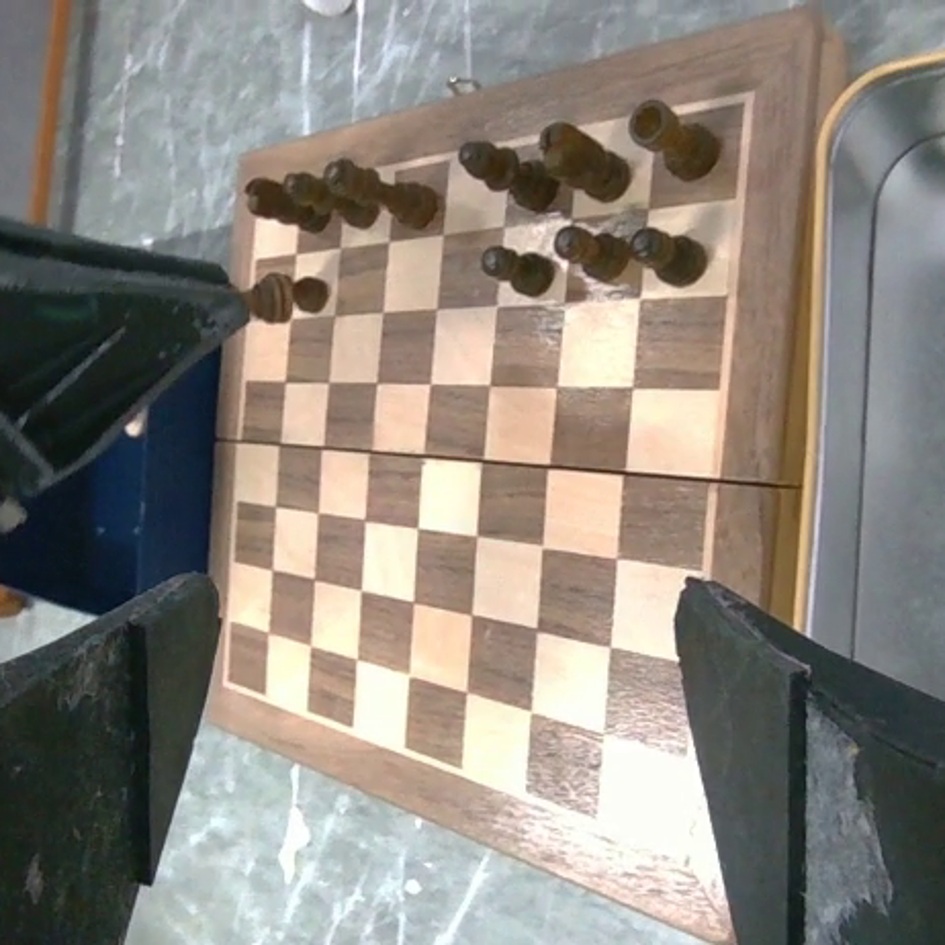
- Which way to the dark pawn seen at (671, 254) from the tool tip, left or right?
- Right.
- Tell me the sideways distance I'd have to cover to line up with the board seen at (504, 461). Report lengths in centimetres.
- 1.4 centimetres right.
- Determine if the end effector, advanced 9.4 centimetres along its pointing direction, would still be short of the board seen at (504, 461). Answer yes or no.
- Yes.
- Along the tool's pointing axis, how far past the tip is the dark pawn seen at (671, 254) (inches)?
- 5.8 inches.
